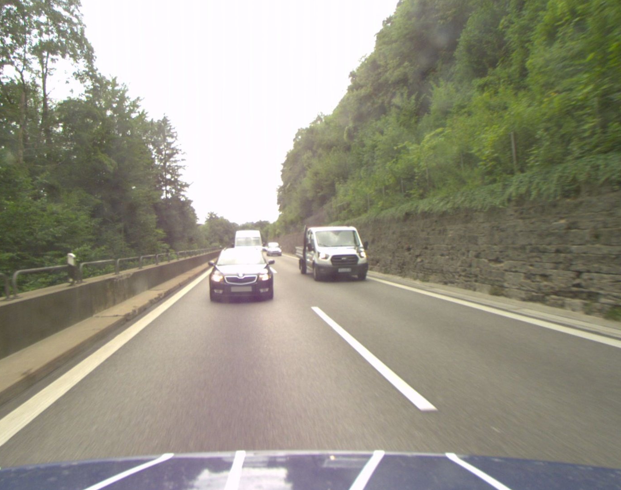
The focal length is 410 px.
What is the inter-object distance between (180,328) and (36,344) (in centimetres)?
283

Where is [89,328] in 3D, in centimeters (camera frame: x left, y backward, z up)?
(428, -727, -161)

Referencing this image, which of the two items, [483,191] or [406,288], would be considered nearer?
[483,191]

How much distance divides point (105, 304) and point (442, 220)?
36.3ft

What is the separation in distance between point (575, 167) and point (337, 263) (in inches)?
371

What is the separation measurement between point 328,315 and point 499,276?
4498mm

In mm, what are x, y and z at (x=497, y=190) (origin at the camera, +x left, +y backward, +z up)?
(-4833, -12087, 1470)

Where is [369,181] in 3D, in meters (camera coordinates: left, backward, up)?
(-3.61, -28.71, 4.26)

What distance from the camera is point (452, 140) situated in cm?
1742

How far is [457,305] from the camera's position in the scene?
34.6 feet

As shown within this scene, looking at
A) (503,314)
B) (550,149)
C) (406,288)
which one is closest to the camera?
(503,314)

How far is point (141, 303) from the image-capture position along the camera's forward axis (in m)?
10.5

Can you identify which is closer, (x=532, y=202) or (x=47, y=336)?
(x=47, y=336)

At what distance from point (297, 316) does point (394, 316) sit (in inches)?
80.8

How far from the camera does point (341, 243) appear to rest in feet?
65.9

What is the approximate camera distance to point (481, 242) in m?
12.1

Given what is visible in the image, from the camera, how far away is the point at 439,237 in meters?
14.7

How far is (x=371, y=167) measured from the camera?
29.5 meters

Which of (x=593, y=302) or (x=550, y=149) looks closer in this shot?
(x=593, y=302)

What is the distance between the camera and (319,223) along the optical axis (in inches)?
1608

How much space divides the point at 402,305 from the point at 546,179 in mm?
4175

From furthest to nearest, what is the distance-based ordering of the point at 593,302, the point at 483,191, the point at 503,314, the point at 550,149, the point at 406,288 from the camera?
1. the point at 406,288
2. the point at 483,191
3. the point at 550,149
4. the point at 503,314
5. the point at 593,302

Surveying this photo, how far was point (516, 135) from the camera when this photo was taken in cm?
1207
